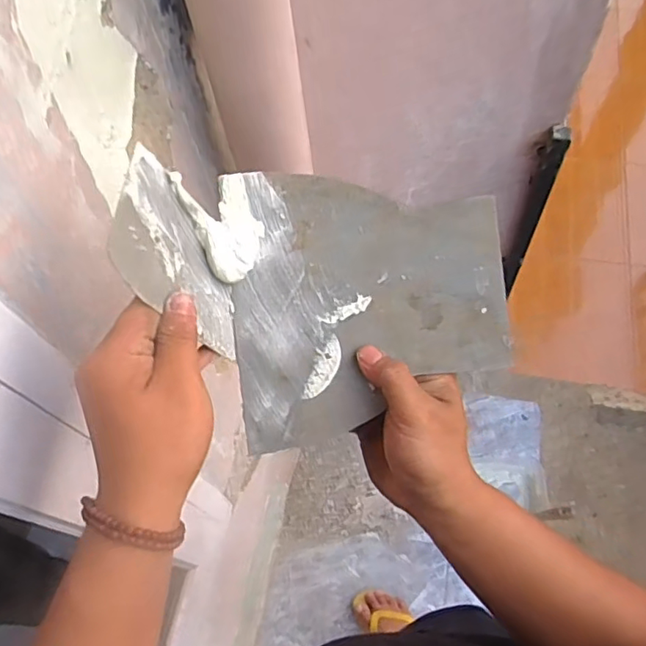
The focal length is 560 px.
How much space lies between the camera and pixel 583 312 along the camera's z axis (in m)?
1.56

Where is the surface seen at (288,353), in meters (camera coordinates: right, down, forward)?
(-0.024, 0.021, 0.389)

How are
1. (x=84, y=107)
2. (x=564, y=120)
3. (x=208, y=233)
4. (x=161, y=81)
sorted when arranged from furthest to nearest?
(x=564, y=120), (x=161, y=81), (x=84, y=107), (x=208, y=233)

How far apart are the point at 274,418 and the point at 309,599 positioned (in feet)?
3.51

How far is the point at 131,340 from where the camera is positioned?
30.2 cm

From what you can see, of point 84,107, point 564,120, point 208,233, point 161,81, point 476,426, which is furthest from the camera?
point 476,426

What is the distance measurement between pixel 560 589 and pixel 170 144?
501 millimetres

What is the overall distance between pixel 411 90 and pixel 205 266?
1.676 ft

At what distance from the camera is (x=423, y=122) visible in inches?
31.27

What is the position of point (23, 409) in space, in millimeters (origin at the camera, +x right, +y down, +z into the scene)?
(-210, 61, 395)

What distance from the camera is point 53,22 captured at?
1.234 ft

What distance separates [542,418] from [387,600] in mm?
579

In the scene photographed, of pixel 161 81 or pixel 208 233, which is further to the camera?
pixel 161 81

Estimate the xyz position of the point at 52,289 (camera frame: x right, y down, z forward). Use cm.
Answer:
(-19.8, -2.4, 41.2)

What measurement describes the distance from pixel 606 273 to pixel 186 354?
156.6 cm

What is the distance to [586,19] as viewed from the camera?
0.70 metres

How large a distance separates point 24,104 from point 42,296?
0.13 metres

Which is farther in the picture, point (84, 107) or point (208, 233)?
point (84, 107)

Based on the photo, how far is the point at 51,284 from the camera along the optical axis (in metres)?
0.41

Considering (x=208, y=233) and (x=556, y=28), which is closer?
(x=208, y=233)

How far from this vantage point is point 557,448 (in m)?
1.40

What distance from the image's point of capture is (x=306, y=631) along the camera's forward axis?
4.115 ft

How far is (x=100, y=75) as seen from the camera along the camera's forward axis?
432 millimetres
